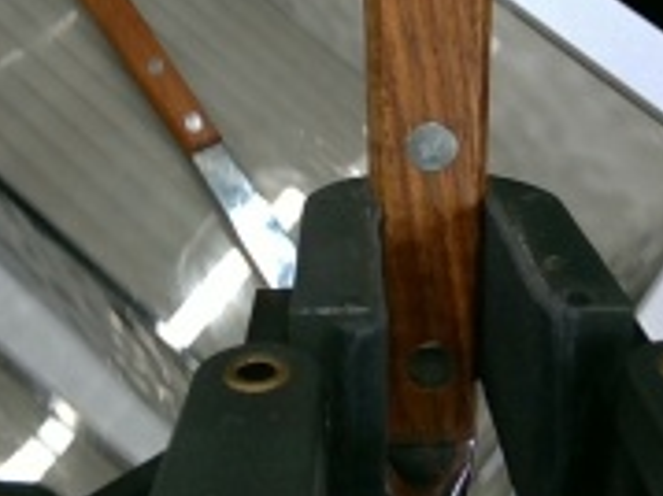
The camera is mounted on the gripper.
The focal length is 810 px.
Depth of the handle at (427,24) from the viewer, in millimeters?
83 mm
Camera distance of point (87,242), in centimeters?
27.1 cm
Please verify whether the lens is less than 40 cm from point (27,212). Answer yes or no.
Yes
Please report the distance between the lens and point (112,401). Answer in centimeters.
25.2 cm
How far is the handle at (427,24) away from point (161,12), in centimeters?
25.3 cm
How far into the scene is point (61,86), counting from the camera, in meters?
0.293 m
